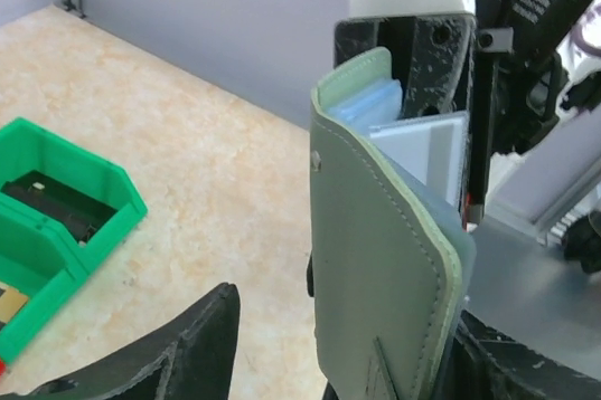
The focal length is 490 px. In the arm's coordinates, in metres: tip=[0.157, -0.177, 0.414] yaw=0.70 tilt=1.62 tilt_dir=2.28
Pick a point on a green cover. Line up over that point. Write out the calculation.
Green cover: pixel (386, 260)
Where the gripper would land: (326, 295)
Gap right in the picture ≈ 0.004 m
Gap up in the picture ≈ -0.012 m (as if seen from straight overhead; perspective puts the point's pixel above the landing spot)
Picture right, in the arm's axes = (cos(yaw), sin(yaw)) = (cos(0.70), sin(0.70)) = (0.765, 0.644)
Picture up, in the arm's axes = (-sin(yaw), cos(yaw)) = (-0.644, 0.765)
Move = gap right × picture right + gap up × picture up = 0.004 × (0.765, 0.644) + (-0.012) × (-0.644, 0.765) = (0.011, -0.007) m
Goal = tip + move = (0.157, -0.177) + (0.011, -0.007) = (0.168, -0.184) m
Distance to move = √(0.011² + (-0.007)²) = 0.013 m
Lined up before moving (within 0.02 m)? 0.013 < 0.02, so yes
